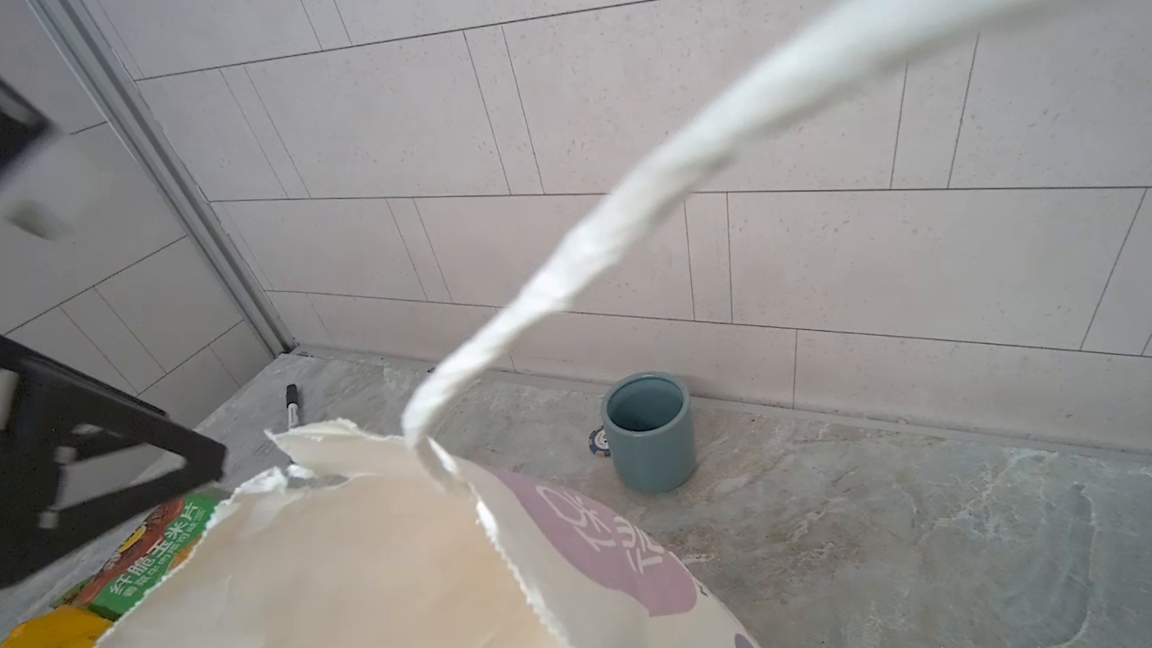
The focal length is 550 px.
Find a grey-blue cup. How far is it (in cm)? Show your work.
Pixel: (654, 446)
Edge pixels: (608, 439), (692, 425)
Size in the image = sqrt((692 - 608)^2 + (439 - 425)^2) = 85 px
Physical size ≈ 7.0 cm
Distance = focal length * physical size / size in the image = 550 * 7.0 / 85 = 45.3 cm
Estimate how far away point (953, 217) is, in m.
0.406
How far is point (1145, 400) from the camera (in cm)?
43.2
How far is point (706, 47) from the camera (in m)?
0.395
